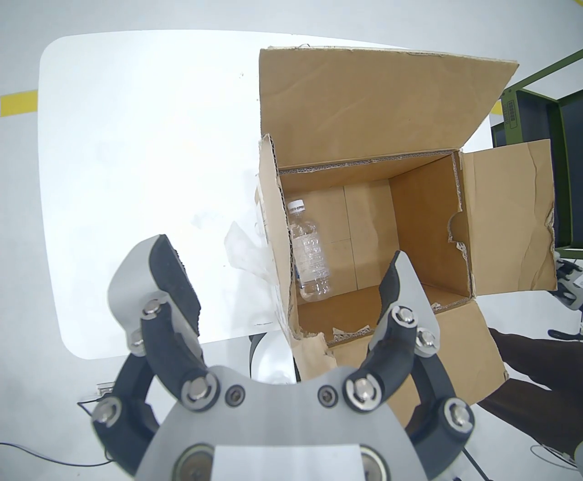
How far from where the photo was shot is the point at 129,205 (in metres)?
0.377

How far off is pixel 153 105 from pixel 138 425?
47.9 centimetres

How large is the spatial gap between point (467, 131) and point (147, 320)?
0.412 metres

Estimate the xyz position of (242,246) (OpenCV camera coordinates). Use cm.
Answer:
(-7.8, 0.7, 41.9)

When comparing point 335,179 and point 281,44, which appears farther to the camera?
point 281,44

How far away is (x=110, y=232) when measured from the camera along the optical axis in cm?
37.2

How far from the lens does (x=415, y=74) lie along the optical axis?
19.2 centimetres

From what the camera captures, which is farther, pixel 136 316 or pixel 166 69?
pixel 166 69

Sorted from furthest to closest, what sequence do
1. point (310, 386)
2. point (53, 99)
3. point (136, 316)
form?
point (53, 99)
point (136, 316)
point (310, 386)

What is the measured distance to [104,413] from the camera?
63 mm

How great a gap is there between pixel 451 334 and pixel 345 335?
15.5 centimetres

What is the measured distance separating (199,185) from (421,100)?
354 mm

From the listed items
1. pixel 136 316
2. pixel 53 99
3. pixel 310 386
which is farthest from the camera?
pixel 53 99

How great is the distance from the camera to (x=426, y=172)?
0.373 m

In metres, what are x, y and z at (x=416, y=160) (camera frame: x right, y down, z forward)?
(0.199, -0.124, 0.321)

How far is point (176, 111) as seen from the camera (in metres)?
0.387

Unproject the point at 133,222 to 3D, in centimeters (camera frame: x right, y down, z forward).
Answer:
(-26.7, -3.5, 37.9)

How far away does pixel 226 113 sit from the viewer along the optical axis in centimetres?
40.5

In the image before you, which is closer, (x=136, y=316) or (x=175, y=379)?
(x=175, y=379)

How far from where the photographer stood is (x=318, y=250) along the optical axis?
40.5 cm

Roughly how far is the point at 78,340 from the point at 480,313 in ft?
2.213

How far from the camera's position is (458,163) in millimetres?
317

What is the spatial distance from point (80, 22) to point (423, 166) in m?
1.535
